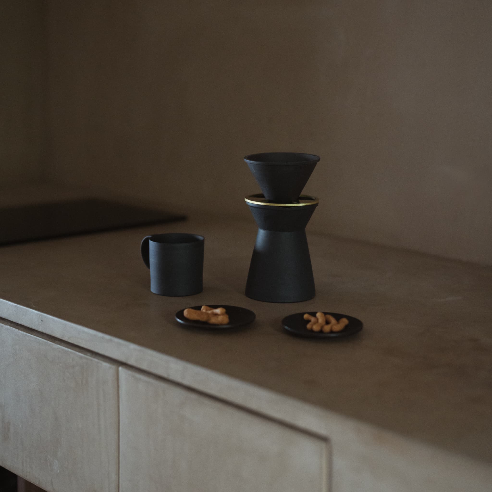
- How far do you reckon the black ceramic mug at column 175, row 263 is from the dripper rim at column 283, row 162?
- 0.24 m
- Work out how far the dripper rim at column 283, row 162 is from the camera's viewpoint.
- 1.46 m
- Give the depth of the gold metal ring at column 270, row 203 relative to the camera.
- 1.48 m
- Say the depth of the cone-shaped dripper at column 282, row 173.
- 1.46 m
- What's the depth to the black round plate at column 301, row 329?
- 1.38 m
